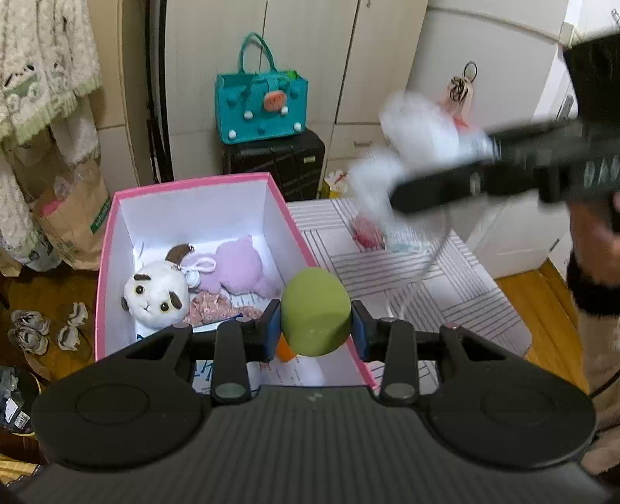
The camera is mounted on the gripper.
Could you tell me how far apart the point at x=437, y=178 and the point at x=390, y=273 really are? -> 0.330 m
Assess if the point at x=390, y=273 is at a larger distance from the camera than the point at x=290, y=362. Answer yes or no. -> yes
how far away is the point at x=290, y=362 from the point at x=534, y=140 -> 0.301 m
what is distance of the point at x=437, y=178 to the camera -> 0.110 m
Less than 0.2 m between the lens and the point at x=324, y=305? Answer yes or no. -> yes
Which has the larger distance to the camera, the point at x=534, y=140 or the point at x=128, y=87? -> the point at x=128, y=87
